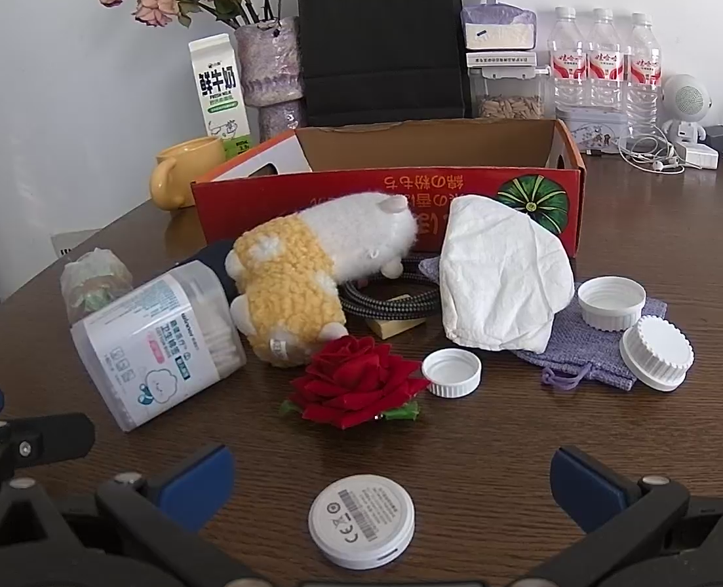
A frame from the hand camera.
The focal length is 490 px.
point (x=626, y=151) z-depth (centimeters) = 57.6
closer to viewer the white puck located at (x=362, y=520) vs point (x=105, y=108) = white puck located at (x=362, y=520)
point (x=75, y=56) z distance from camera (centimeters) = 95.8
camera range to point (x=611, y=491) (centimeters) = 8.4
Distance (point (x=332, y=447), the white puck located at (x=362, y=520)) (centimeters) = 5.3
